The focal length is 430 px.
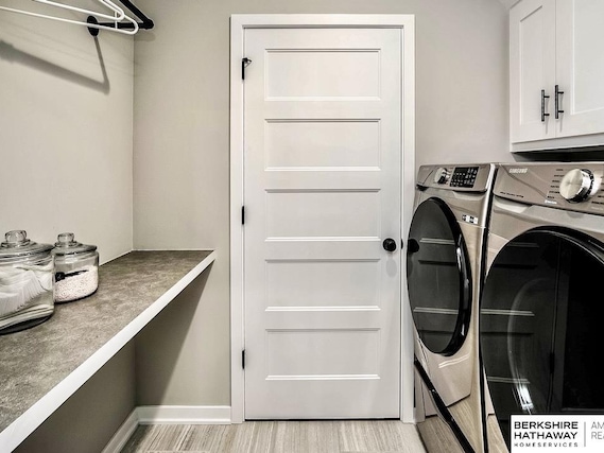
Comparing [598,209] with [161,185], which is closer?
[598,209]

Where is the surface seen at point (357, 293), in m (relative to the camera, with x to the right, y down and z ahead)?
(0.29, 0.35, 2.22)

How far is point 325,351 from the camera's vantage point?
7.34 feet

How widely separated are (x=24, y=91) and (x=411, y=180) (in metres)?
1.66

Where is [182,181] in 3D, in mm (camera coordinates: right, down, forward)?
(-622, -232, 2243)

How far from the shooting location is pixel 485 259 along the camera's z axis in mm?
1284

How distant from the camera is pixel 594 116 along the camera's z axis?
5.01ft

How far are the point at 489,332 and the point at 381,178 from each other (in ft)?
3.70

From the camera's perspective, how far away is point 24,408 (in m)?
0.71

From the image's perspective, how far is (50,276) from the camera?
111cm

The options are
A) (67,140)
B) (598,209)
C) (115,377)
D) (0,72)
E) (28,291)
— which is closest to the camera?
(598,209)

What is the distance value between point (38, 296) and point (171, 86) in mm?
1454

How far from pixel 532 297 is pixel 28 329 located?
121 cm

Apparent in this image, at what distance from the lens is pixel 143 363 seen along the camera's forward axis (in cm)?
228

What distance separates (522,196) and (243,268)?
4.81ft

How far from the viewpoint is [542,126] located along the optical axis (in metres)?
1.87

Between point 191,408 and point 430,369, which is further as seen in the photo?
point 191,408

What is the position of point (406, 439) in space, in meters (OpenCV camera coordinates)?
(0.51, 1.04, 2.07)

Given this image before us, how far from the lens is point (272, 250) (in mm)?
2221

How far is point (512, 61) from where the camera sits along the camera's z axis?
212cm

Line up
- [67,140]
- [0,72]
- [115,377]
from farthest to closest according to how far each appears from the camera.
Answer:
[115,377] > [67,140] > [0,72]

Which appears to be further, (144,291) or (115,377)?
(115,377)

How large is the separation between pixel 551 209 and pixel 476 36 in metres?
1.55
